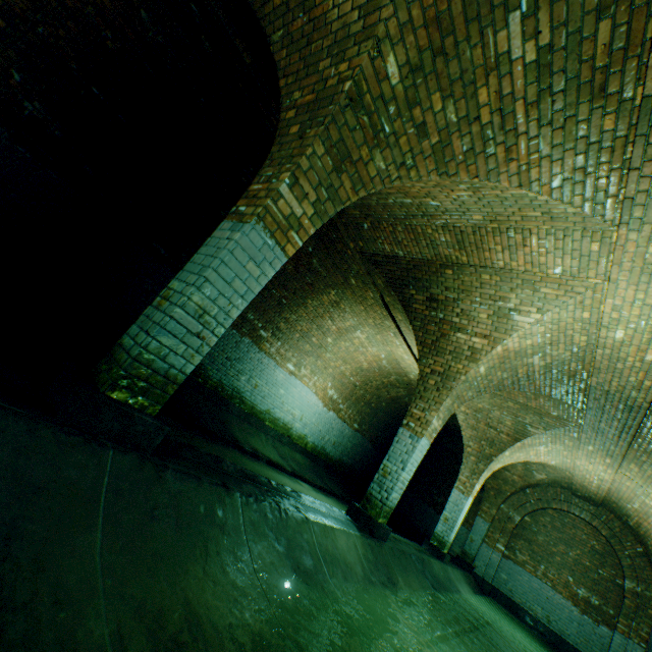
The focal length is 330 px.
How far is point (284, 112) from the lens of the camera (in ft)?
10.3

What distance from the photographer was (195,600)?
72.1 inches

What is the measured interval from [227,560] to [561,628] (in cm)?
1416

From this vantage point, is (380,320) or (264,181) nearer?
(264,181)

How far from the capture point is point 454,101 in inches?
113

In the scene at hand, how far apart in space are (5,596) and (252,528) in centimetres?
184

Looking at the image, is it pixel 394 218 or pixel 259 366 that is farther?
pixel 259 366

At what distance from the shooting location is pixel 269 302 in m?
8.77

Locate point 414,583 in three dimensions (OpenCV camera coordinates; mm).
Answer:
(1490, 4349, 5512)

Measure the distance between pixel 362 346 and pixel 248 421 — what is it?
14.0 feet

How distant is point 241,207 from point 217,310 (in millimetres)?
938

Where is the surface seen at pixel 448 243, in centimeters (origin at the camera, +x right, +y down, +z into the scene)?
(197, -131, 522)

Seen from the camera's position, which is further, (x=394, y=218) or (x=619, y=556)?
(x=619, y=556)

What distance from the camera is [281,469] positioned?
8.81 meters

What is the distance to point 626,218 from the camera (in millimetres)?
3312

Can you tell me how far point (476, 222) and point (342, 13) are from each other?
293 cm

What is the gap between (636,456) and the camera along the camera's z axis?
7199mm

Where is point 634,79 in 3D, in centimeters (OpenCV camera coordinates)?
(242, -193, 256)

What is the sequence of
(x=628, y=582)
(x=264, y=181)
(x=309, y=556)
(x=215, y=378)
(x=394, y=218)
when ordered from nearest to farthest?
(x=264, y=181), (x=309, y=556), (x=394, y=218), (x=215, y=378), (x=628, y=582)

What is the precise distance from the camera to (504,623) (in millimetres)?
9602

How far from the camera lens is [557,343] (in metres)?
5.44

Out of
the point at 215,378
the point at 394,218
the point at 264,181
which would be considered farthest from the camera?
the point at 215,378

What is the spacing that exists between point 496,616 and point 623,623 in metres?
4.46
